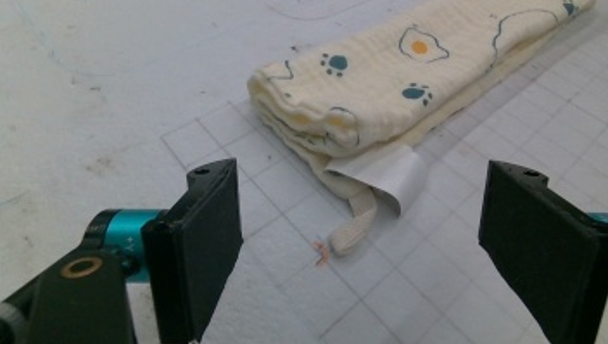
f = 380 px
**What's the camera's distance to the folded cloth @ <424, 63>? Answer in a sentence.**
The folded cloth @ <424, 63> has a depth from the camera of 7.9 inches.

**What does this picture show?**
A folded cream cloth with a printed pattern and a white tag lies on a pale surface marked with a grid, with two black gripper jaws in the foreground.

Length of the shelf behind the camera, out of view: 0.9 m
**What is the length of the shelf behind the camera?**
The shelf behind the camera is 0.9 m long.

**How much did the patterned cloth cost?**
I can't tell the cloth's price from the photo.

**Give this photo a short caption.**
A robot gripper reaches toward a folded, patterned cloth.

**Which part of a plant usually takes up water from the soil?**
The roots usually take up water from the soil.

